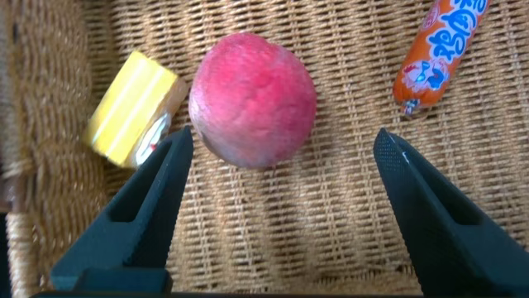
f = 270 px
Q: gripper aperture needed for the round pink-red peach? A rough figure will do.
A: About 6 centimeters.
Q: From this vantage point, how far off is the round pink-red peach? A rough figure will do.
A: 12 centimeters, roughly.
